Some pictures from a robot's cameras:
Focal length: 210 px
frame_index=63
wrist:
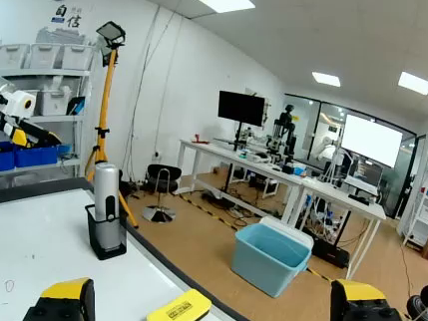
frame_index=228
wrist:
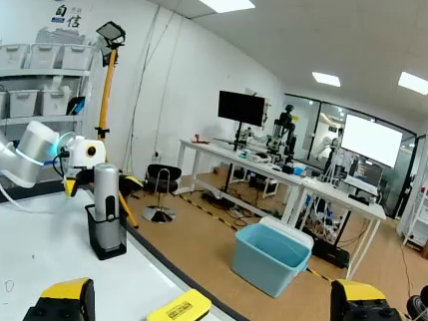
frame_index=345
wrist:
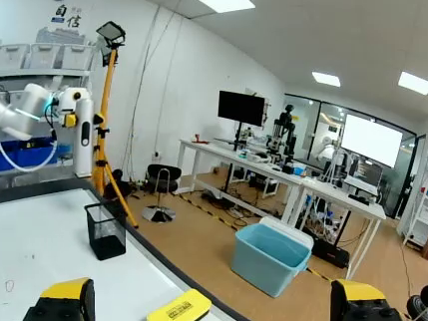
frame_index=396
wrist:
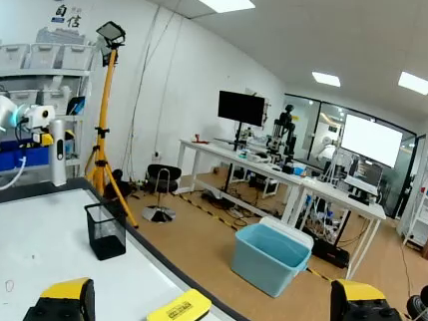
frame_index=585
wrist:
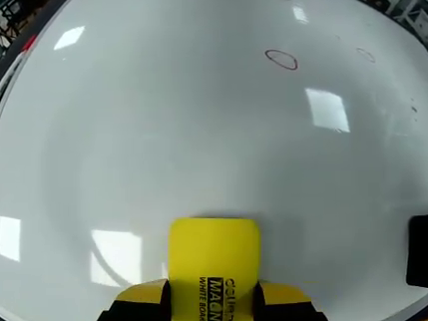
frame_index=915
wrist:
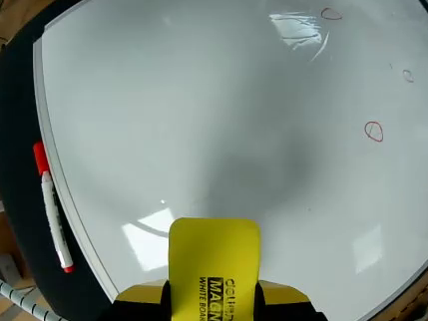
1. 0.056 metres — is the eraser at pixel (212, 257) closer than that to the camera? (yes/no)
No
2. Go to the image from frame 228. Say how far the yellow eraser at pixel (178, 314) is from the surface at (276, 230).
About 1.502 metres
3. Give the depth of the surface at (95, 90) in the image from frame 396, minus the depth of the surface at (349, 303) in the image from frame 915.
1.925 metres
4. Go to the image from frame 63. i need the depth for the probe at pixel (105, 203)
About 0.348 metres
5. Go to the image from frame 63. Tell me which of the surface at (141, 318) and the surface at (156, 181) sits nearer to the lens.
The surface at (141, 318)
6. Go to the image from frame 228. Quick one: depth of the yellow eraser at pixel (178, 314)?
About 0.251 metres
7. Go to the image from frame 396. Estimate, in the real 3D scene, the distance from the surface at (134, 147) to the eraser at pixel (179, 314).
About 2.713 metres
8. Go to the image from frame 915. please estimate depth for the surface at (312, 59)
About 0.193 metres
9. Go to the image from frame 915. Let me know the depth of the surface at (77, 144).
About 0.182 metres
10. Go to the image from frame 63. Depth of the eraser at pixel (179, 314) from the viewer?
About 0.251 metres
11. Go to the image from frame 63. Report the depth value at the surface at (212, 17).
About 2.713 metres
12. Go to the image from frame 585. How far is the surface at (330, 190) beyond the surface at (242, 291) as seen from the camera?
About 0.055 metres
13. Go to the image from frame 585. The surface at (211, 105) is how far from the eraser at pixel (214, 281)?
About 0.124 metres
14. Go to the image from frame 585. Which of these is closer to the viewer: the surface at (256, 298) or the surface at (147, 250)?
The surface at (256, 298)
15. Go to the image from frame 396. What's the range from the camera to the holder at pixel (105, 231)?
About 0.352 metres
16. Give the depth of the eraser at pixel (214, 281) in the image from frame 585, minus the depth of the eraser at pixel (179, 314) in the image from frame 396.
-0.164 metres
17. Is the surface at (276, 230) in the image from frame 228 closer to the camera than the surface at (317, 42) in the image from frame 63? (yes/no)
Yes
